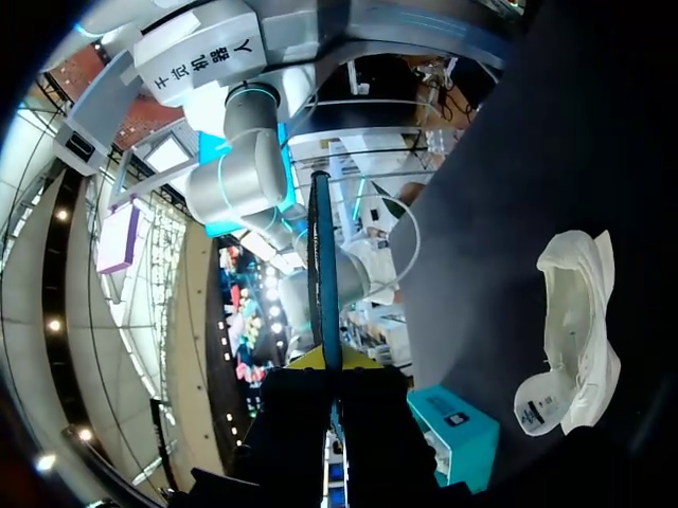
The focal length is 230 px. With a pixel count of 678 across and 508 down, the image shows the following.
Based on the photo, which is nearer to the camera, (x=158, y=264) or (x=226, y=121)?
(x=226, y=121)

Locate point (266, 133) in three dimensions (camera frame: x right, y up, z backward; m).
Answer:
(-0.124, 0.221, -0.336)

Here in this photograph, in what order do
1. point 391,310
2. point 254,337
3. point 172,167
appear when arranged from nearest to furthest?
point 172,167 < point 391,310 < point 254,337

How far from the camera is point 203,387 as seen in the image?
4134 mm

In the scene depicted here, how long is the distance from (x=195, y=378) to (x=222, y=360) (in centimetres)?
112.8

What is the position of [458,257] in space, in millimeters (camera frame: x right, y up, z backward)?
(301, 4, -500)

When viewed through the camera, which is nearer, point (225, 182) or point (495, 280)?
point (225, 182)

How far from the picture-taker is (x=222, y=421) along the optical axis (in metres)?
4.37

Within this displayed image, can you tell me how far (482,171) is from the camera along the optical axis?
13.55 inches

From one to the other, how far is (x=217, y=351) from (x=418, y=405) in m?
6.18

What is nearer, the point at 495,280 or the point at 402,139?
the point at 495,280

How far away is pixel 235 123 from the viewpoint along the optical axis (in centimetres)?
34.5

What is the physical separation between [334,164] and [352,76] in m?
1.18

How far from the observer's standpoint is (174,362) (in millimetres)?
4093

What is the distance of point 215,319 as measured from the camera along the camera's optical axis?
5474 millimetres

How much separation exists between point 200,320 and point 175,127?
461.4 centimetres

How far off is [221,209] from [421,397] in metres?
0.76

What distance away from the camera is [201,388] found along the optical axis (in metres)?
4.11

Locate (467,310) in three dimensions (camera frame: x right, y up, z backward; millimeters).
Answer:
(324, -127, -478)

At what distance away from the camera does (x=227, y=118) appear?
0.36m

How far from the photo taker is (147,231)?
3730 millimetres

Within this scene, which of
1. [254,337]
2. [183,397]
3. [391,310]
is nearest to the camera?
[391,310]

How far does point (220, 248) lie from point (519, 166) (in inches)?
269.68
